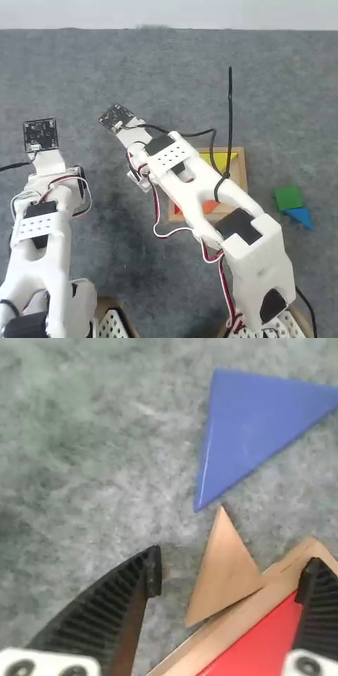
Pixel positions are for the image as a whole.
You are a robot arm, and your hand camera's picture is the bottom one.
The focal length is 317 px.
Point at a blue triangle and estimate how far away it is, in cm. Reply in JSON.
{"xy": [257, 419], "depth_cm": 10.2}
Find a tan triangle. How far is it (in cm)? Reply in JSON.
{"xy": [223, 574], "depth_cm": 11.5}
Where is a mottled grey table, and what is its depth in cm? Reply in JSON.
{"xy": [45, 444], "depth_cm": 10.6}
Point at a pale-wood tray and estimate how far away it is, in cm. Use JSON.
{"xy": [222, 634], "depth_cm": 11.6}
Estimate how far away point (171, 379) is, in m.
0.10
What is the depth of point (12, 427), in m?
0.10
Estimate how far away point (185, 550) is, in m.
0.12
